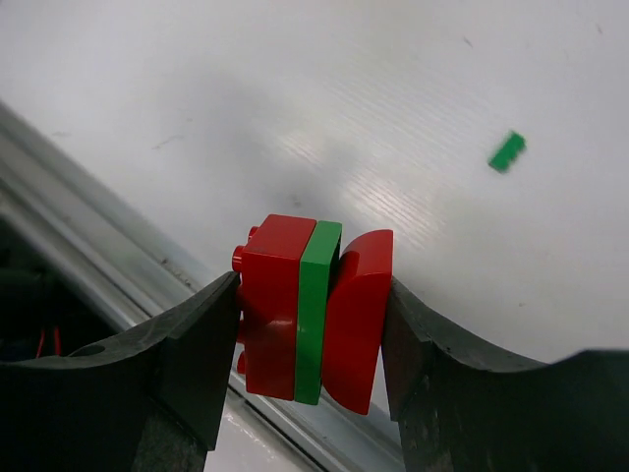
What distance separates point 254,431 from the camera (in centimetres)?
27.6

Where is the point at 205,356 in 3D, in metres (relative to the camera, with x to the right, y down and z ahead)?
(-0.032, 0.033, 0.104)

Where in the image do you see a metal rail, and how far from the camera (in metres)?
(88, 202), 0.344 metres

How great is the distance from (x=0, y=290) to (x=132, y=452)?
0.990 ft

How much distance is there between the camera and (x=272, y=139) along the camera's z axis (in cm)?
29.4

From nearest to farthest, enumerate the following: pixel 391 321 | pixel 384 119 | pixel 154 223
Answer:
1. pixel 391 321
2. pixel 384 119
3. pixel 154 223

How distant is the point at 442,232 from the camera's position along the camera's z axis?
25.5cm

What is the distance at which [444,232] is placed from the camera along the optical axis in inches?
10.02

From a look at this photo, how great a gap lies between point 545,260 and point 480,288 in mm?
43

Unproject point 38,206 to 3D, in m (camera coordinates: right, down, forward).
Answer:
(-0.271, -0.026, 0.364)

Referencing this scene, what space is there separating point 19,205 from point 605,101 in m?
0.491

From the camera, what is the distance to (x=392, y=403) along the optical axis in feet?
0.374

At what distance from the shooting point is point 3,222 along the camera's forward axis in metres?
0.354

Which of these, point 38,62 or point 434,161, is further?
point 38,62

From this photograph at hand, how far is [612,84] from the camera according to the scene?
9.24 inches

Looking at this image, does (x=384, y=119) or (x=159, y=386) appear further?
(x=384, y=119)

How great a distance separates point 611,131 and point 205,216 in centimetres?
28.3

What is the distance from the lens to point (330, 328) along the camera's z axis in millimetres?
127
